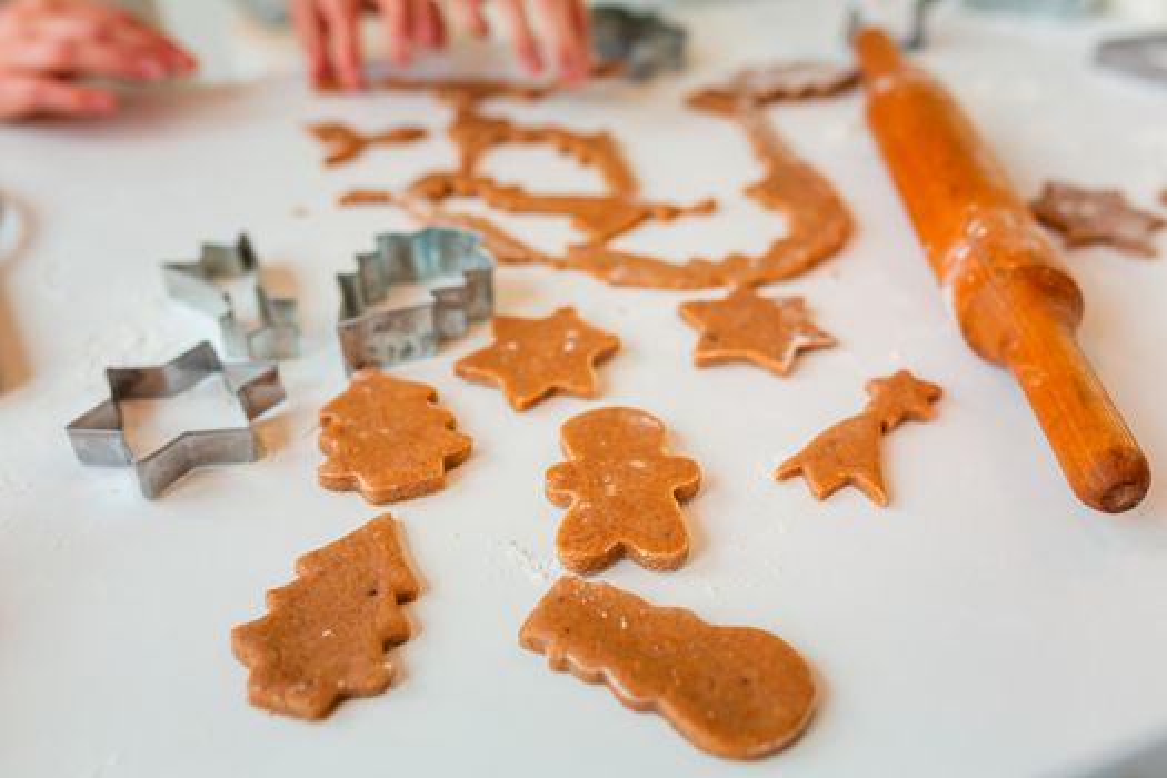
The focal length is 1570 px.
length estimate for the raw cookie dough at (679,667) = 8.4 centimetres
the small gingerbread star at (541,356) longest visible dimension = 6.0 centimetres
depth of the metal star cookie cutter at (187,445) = 51.4 centimetres
